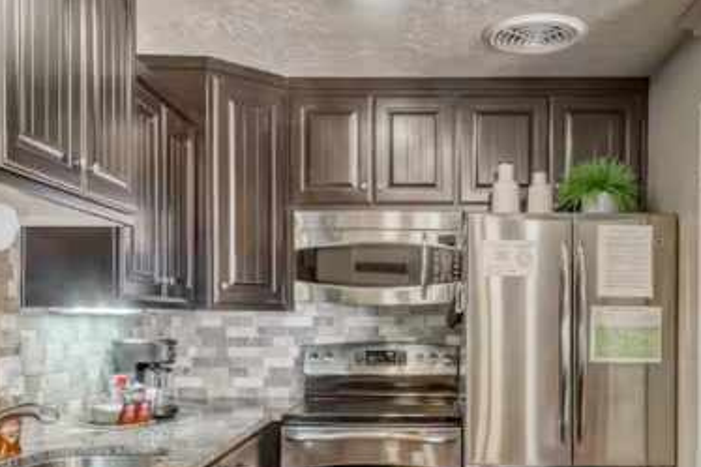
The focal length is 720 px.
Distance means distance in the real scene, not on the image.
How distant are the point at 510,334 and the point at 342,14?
1090mm

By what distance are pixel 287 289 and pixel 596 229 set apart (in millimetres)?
1151

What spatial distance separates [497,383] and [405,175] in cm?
89

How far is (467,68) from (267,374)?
1.42 metres

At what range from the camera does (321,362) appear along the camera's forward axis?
2.89 metres

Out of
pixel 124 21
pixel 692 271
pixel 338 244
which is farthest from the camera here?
pixel 338 244

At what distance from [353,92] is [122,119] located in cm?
132

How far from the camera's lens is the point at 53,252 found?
2.13 metres

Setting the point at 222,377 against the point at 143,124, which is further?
the point at 222,377

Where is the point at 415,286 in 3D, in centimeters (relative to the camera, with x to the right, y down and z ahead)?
(24, 19, 263)

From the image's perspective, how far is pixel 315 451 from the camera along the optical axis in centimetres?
243

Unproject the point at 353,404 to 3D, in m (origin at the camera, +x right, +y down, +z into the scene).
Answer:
(0.01, 0.67, 2.81)

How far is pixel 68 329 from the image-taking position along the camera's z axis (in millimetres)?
2459

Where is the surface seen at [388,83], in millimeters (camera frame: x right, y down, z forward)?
(152, -552, 2782)

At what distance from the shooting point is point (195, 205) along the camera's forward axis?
8.60 feet

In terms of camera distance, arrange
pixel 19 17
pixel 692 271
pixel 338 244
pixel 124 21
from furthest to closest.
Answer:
pixel 338 244, pixel 692 271, pixel 124 21, pixel 19 17

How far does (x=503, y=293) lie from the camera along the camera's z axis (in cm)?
230

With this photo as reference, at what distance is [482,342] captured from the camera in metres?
2.30

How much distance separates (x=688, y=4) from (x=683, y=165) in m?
0.52

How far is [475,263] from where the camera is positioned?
2333 mm

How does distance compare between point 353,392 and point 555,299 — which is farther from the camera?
point 353,392

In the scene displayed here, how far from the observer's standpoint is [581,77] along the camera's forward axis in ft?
8.76

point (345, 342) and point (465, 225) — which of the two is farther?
point (345, 342)
